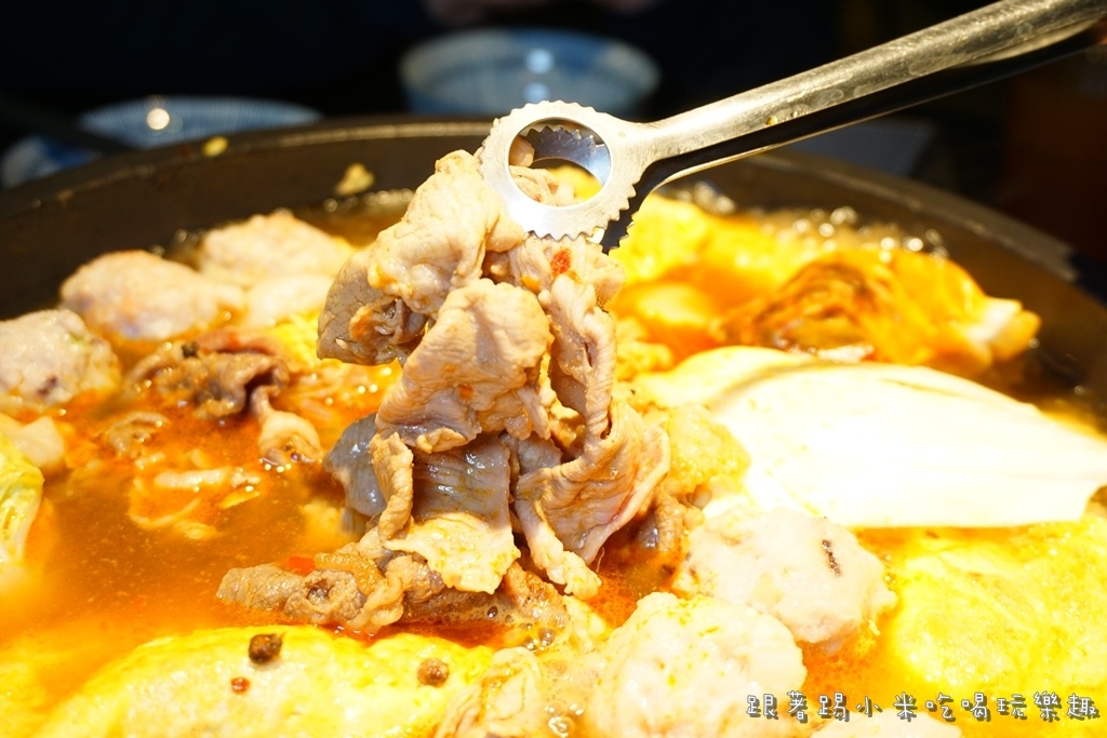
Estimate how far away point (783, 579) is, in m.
0.272
